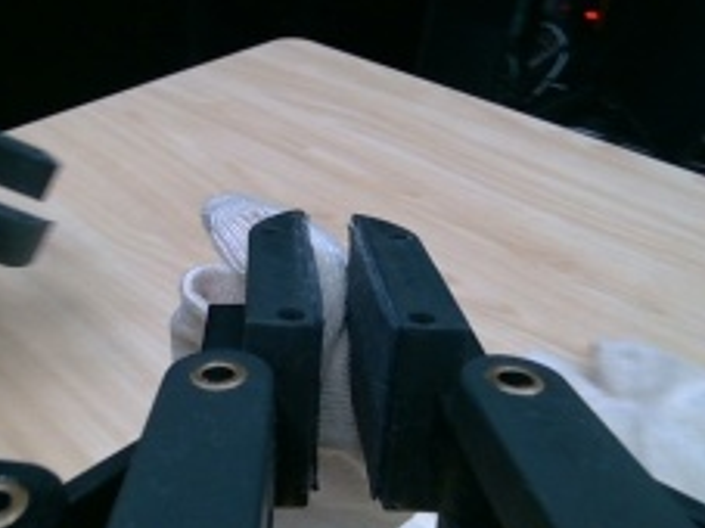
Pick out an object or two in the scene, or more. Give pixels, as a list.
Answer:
- cloth [333, 343]

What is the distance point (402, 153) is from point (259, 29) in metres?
1.19

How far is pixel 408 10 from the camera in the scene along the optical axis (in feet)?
4.86

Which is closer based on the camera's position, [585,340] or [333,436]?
[333,436]

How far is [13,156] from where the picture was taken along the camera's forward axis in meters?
0.29

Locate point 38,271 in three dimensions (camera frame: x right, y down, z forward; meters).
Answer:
(-0.177, 0.004, 0.362)

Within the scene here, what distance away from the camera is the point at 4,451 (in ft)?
0.88

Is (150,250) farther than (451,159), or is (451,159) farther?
(451,159)

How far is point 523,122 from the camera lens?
0.57 meters

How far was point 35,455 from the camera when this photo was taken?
27.1 centimetres

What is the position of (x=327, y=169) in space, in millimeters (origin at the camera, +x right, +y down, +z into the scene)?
(-19, -68, 481)

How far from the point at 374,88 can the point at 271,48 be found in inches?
5.16

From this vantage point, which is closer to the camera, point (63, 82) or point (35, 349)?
point (35, 349)

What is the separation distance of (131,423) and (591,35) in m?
1.88

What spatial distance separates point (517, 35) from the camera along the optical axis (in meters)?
1.78

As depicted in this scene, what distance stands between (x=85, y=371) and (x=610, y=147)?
1.381 ft

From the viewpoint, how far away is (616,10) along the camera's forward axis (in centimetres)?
182.8

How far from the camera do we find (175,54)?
1394 millimetres
